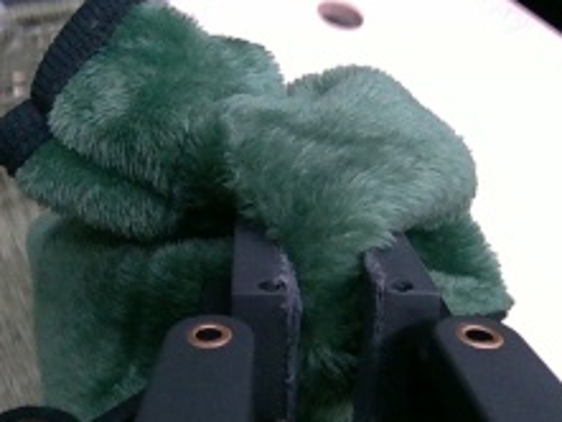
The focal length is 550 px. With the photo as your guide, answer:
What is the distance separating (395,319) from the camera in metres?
0.08

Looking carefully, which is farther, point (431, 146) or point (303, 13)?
point (303, 13)

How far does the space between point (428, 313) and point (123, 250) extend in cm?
7.0

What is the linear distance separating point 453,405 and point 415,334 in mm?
16

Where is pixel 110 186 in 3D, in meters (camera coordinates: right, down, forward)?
(-0.035, -0.005, 0.113)

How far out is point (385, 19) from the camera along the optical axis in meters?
0.59

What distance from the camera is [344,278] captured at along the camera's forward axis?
9.0 cm

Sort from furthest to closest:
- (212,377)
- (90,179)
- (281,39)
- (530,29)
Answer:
1. (530,29)
2. (281,39)
3. (90,179)
4. (212,377)

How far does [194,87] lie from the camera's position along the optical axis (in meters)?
0.12

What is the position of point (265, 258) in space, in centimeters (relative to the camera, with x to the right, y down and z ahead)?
(-0.3, 0.8, 9.0)

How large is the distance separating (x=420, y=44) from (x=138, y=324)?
1.741 feet

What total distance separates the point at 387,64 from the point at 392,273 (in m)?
0.49

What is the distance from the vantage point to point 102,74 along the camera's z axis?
0.12 m

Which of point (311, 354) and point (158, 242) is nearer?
point (311, 354)

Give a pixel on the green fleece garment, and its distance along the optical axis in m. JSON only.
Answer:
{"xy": [258, 176], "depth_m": 0.099}

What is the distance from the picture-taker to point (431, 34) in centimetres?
59.5

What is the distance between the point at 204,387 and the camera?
0.201ft

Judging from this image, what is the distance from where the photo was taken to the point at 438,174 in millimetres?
100
